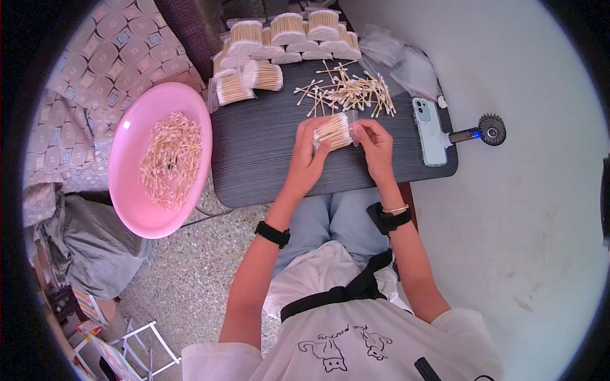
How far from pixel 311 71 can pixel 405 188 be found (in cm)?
62.4

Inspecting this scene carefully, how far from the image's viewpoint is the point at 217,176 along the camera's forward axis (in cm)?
35.2

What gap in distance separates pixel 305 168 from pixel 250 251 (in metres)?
0.168

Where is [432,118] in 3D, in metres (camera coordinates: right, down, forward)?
(0.273, -0.202, 0.381)

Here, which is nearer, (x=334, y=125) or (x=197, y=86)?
(x=334, y=125)

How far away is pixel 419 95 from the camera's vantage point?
0.376 metres

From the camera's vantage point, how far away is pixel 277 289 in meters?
0.384

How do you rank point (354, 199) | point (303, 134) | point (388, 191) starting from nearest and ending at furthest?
point (303, 134), point (388, 191), point (354, 199)

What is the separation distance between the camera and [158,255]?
2.553 ft

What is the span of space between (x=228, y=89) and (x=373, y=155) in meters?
0.307

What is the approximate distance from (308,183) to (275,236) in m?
0.105

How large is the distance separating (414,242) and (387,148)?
6.91 inches

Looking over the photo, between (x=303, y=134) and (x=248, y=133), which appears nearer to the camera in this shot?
(x=303, y=134)

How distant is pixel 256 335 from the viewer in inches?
9.06

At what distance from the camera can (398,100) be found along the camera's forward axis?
377mm

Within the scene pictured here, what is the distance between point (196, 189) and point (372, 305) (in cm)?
39.3

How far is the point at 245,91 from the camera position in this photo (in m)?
0.310

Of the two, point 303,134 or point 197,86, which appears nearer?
point 303,134

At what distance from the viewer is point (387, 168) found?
334 mm

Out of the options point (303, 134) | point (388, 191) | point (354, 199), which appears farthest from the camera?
point (354, 199)

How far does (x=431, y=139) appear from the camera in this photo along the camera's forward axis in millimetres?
384

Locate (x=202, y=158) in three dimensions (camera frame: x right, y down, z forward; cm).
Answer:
(-20.8, -7.8, 29.6)

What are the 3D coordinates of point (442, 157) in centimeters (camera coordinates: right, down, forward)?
(29.3, -10.7, 39.1)
